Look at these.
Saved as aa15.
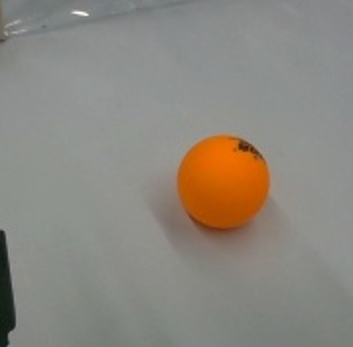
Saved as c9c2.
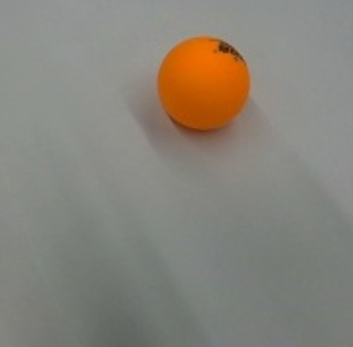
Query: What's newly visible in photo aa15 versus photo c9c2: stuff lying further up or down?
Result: Up.
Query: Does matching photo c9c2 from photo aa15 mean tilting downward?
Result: Yes.
